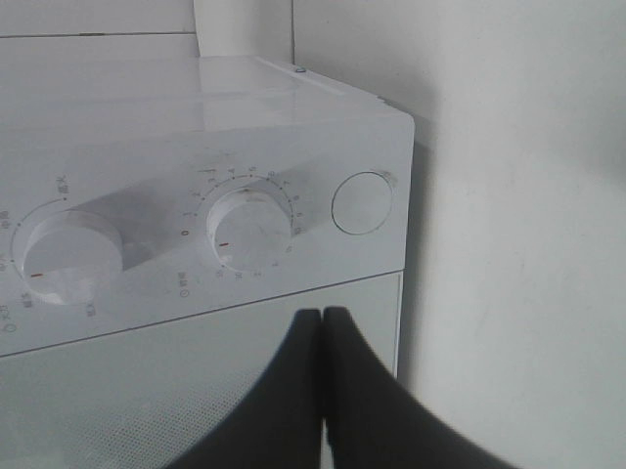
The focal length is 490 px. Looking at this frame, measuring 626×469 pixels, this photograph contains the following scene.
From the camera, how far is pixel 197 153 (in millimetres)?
215

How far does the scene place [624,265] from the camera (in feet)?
0.54

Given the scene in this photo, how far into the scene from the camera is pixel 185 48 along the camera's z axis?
95.2 cm

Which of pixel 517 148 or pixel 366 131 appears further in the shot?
pixel 366 131

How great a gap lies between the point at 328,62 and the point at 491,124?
0.20m

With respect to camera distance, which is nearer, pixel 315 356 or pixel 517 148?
pixel 315 356

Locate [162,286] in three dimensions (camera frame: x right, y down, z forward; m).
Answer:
(-0.071, 0.034, 0.233)

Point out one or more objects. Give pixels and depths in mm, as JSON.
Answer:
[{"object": "button", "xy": [362, 203], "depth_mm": 253}]

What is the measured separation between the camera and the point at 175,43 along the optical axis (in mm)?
947

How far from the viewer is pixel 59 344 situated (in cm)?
22.6

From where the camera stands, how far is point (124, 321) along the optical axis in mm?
233

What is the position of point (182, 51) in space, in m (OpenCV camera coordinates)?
(-0.253, -0.319, 0.954)

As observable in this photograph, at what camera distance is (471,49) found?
22.7 centimetres

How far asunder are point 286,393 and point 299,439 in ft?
0.04

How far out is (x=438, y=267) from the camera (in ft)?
0.88

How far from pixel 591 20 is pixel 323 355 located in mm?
148

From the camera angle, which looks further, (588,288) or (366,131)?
(366,131)

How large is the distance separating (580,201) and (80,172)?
0.634ft
